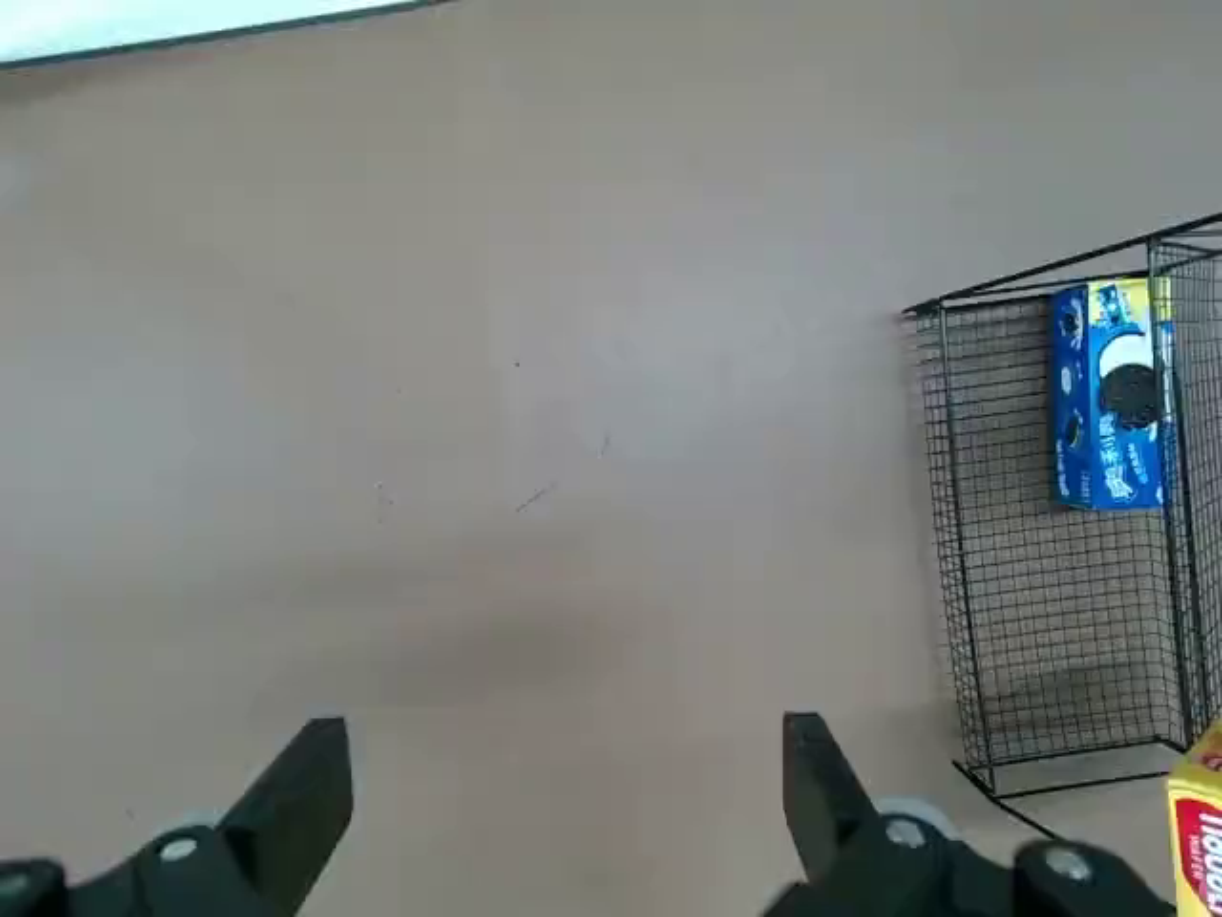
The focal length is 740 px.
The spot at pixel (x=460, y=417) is 0 cm above the table.
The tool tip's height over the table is 47 cm.
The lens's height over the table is 62 cm.
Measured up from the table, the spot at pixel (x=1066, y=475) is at 3 cm.
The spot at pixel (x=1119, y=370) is 7 cm above the table.
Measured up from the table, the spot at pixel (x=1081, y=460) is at 5 cm.
